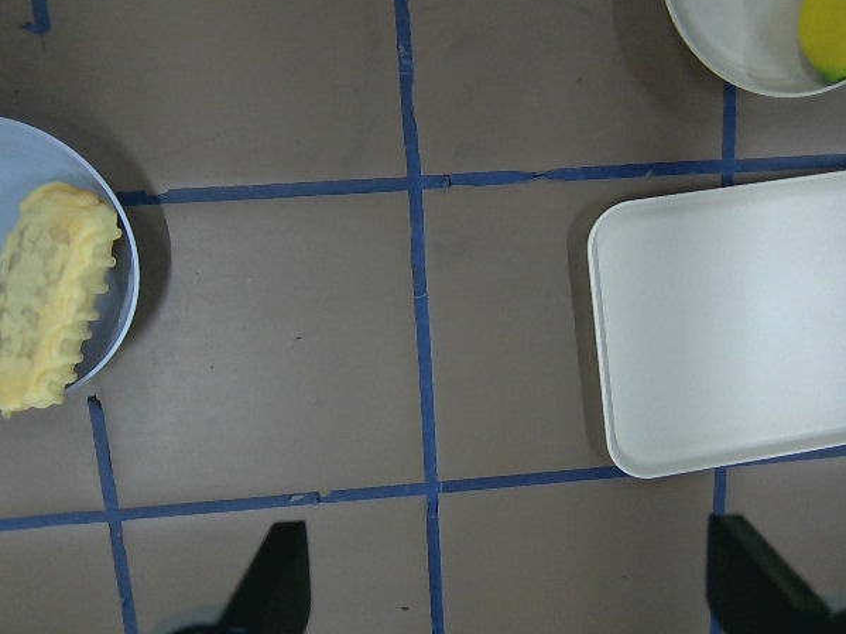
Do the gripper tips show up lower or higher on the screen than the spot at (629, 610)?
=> Higher.
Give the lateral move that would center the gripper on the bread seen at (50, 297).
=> 10.8 inches left.
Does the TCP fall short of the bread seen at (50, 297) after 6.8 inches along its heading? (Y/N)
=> Y.
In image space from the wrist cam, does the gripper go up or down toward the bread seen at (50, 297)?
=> Up.
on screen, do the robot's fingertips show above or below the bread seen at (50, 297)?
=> Below.
